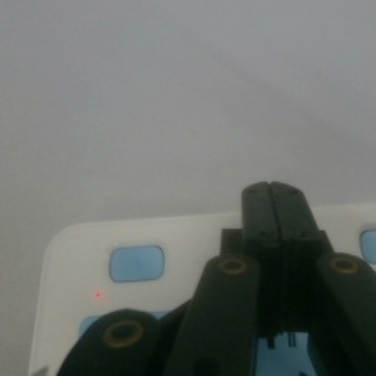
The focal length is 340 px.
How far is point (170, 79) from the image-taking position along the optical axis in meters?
0.179

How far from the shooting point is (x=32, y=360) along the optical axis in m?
0.112

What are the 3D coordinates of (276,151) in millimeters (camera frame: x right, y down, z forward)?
(42, -17, 156)

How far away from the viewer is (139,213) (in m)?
0.155

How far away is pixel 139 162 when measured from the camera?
16.4 cm

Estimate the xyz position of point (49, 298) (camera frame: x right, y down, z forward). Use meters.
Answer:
(-0.044, 0.036, 0.118)

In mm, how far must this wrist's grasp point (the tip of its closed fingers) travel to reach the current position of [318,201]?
47

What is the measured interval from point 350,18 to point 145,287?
0.176 m

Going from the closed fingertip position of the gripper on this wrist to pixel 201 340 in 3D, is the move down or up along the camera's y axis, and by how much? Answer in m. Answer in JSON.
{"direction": "down", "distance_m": 0.017}

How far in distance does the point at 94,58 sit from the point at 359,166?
0.482 ft

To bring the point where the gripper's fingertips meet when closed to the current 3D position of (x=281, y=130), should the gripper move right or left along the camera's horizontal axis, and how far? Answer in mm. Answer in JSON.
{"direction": "right", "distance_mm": 19}

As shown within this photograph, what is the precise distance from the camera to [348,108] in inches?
6.21

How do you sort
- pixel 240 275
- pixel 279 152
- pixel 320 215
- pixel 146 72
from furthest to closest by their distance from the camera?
pixel 146 72 > pixel 279 152 > pixel 320 215 > pixel 240 275

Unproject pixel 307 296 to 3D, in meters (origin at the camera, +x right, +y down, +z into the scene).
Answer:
(0.028, 0.026, 0.076)

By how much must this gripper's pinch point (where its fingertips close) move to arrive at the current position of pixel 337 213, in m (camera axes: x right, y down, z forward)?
(0.026, 0.002, 0.002)

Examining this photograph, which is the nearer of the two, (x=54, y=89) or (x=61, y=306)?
(x=61, y=306)

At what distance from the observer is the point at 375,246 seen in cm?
10.5

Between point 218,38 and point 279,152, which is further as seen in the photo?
point 218,38

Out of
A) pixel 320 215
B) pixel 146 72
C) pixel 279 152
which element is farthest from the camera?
pixel 146 72

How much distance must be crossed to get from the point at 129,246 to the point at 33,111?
0.338ft

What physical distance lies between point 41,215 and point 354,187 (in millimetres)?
140

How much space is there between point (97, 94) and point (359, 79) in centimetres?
13.4

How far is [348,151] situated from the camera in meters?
0.150

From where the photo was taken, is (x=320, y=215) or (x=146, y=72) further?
(x=146, y=72)

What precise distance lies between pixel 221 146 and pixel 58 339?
0.099 meters

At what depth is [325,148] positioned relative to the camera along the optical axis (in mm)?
153

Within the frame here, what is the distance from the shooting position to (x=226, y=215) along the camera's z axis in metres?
0.116
